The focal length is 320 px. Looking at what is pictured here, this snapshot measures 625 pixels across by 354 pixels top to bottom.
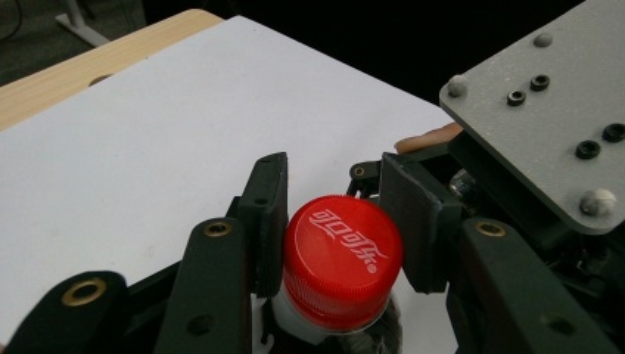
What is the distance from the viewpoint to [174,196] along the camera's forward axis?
30.3cm

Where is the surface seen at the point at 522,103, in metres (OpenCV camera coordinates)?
(0.060, -0.021, 0.091)

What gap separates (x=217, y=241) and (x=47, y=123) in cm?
36.5

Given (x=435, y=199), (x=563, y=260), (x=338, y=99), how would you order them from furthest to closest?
(x=338, y=99) → (x=563, y=260) → (x=435, y=199)

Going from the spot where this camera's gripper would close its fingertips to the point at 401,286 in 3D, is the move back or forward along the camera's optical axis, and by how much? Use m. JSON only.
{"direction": "forward", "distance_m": 0.179}

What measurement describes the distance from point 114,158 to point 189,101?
4.34 inches

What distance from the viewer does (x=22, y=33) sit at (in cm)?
126.6

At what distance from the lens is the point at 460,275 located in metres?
0.07

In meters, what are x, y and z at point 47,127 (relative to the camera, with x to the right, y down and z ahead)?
(-0.269, -0.050, 0.322)

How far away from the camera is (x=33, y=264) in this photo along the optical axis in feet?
0.81

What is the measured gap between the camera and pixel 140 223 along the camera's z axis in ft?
0.92

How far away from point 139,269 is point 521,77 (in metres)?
0.28

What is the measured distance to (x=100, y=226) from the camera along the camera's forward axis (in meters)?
0.27

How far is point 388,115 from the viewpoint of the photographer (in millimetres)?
434

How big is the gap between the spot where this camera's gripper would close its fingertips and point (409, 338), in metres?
0.21

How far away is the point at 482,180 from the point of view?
0.11 meters

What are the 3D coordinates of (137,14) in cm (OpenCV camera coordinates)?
(-80.4, -75.1, 146.0)

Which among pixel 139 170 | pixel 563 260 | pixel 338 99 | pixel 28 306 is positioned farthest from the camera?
pixel 338 99

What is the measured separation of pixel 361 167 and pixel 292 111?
0.842ft

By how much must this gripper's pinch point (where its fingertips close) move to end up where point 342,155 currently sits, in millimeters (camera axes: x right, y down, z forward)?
(25, -27, 263)

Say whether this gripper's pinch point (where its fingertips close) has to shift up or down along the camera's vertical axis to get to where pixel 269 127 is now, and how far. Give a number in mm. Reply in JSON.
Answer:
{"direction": "up", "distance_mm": 61}

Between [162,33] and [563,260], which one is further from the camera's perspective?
[162,33]

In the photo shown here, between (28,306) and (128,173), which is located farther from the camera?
(128,173)

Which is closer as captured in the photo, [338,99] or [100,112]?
[100,112]

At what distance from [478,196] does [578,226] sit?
0.174ft

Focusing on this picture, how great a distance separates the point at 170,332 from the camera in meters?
0.05

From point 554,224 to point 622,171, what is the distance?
0.02 metres
